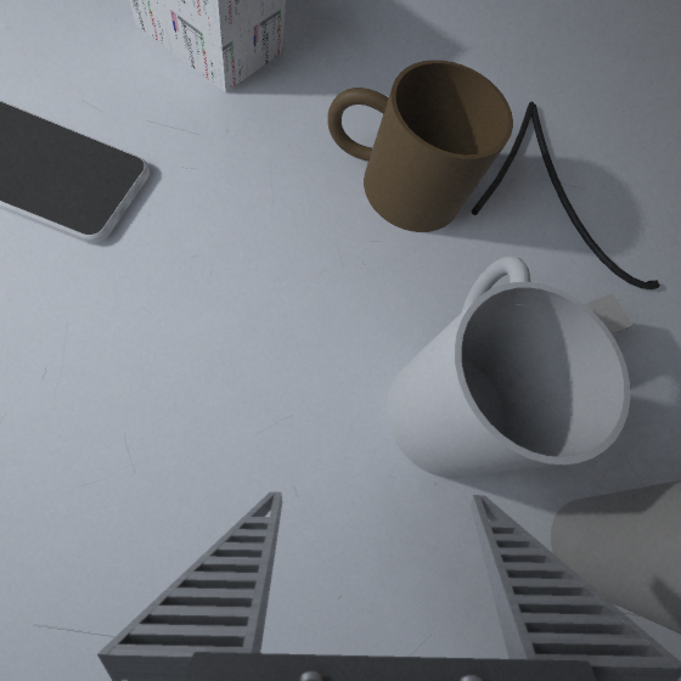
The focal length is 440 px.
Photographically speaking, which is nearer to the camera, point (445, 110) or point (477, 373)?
point (477, 373)

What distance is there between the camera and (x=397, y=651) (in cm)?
23.7

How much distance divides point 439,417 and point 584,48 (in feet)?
1.516

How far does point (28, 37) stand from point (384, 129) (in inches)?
11.32

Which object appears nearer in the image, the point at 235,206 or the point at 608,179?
the point at 235,206

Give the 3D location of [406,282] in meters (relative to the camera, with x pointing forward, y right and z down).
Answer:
(0.317, 0.048, -0.042)

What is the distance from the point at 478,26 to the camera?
43.2cm

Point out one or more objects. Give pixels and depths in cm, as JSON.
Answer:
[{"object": "mug", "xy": [515, 380], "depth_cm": 27.3}, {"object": "cup", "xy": [628, 549], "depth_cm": 20.5}, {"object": "phone", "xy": [65, 175], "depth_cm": 29.1}]

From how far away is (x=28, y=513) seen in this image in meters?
0.229

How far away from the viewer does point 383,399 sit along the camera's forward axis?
284 millimetres

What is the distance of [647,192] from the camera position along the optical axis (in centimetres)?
39.2

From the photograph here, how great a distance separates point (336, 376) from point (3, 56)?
34.2 centimetres

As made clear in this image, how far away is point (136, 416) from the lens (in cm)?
25.5

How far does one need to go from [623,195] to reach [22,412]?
48.0cm

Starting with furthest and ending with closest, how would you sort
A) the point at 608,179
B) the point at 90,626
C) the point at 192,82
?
the point at 608,179, the point at 192,82, the point at 90,626

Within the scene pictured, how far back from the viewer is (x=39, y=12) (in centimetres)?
34.4

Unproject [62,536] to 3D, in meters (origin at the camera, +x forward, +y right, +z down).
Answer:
(0.228, -0.145, 0.102)

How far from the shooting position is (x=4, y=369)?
0.251 m
